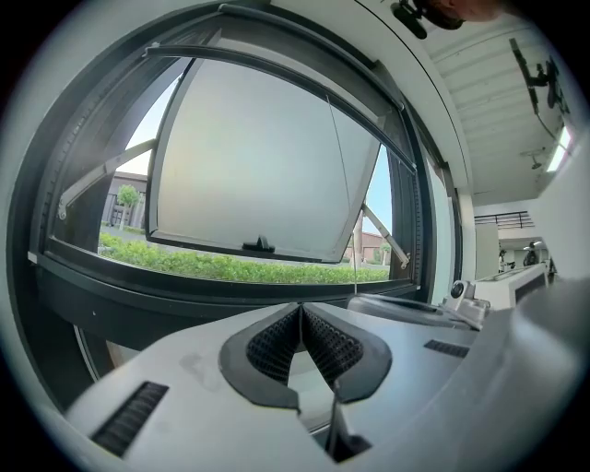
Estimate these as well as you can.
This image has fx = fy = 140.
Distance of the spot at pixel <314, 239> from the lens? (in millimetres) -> The depth is 587 mm.
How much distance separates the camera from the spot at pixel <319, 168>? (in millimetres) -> It's roughly 505 mm from the lens.
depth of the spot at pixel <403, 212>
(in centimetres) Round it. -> About 43 cm.
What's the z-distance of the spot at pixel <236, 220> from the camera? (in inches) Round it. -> About 18 in from the camera.
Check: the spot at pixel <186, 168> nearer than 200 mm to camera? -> No.
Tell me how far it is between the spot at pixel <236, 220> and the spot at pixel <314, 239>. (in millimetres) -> Roughly 319 mm.
